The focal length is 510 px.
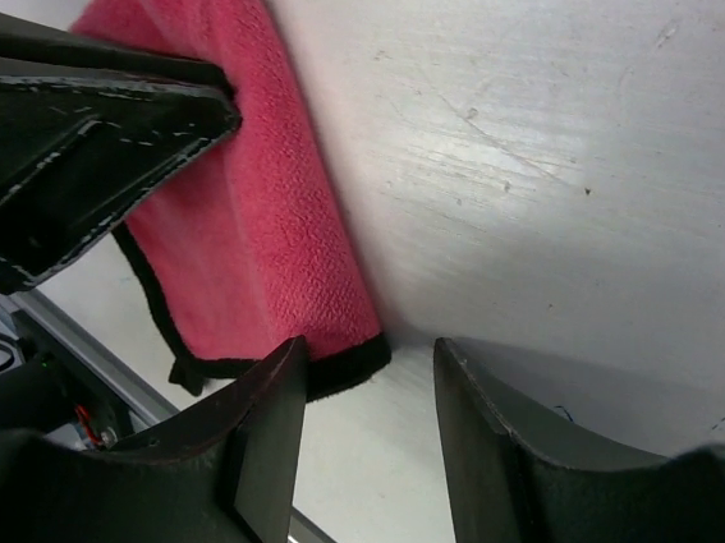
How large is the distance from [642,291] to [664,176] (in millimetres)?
25

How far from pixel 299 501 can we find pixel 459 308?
0.166 m

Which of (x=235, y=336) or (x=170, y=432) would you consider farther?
(x=235, y=336)

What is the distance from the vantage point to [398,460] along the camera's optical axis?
186mm

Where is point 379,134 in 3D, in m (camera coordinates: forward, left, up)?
(0.139, -0.005, 0.037)

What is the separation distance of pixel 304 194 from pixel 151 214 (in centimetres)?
8.9

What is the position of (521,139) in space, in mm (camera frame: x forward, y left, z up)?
(113, -36, 29)

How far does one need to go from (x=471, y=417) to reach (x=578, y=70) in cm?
7.2

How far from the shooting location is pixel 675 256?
0.327 feet

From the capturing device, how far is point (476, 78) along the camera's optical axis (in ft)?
0.376

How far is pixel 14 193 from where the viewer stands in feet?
0.459

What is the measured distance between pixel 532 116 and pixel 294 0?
0.251ft

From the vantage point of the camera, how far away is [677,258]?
0.099 metres

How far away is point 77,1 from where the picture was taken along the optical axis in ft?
0.716

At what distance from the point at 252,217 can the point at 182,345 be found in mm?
111

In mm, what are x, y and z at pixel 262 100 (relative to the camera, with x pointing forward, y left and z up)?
(143, 28, 48)

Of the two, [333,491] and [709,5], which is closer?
[709,5]

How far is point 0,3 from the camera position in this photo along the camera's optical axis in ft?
0.887

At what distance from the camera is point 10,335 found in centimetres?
54.9

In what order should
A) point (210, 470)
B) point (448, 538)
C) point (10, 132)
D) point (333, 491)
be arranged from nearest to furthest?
point (210, 470)
point (10, 132)
point (448, 538)
point (333, 491)

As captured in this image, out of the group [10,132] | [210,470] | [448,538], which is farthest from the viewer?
[448,538]

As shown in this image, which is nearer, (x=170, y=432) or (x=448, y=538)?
(x=170, y=432)

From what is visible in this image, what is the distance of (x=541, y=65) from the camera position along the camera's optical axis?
10.4cm
